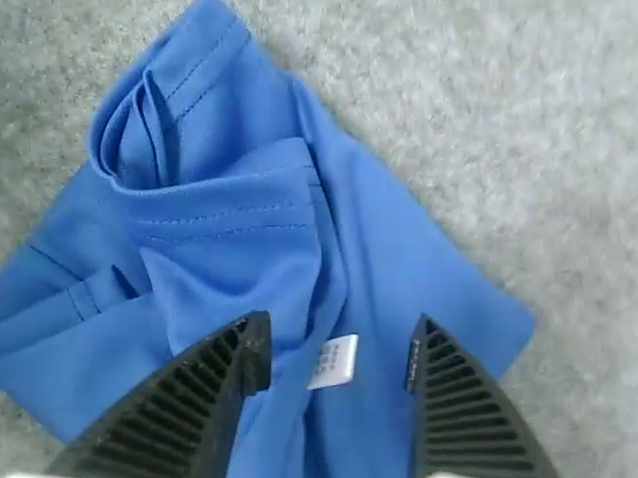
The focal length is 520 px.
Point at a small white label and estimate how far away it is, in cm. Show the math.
Position in the image: (331, 363)
Edges: (328, 387), (347, 335)
Size in pixels = √((347 − 328)² + (387 − 335)²) = 55 px
True size ≈ 1.9 cm
Distance = focal length × true size ÷ size in pixels = 520 × 1.9 ÷ 55 = 18.0 cm
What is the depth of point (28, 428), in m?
0.183
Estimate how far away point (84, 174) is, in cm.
17.4
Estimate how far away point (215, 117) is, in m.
0.176
